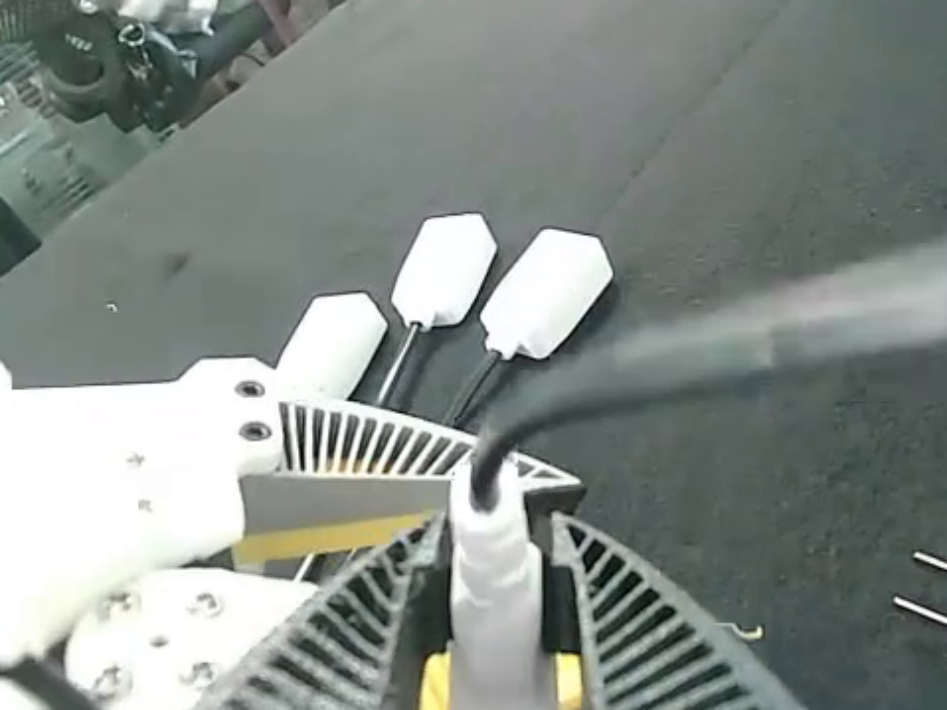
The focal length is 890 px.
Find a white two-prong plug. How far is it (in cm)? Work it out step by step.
Position in the image: (493, 620)
Opposite edges: (450, 605), (543, 602)
Apparent size = sqrt((543 - 450)**2 + (605 - 602)**2) = 93 px
Real size ~ 1.2 cm
Distance from the camera = focal length * real size / apparent size = 890 * 1.2 / 93 = 11.5 cm
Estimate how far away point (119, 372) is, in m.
0.407
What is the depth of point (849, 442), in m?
0.248
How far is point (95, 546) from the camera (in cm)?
11.5
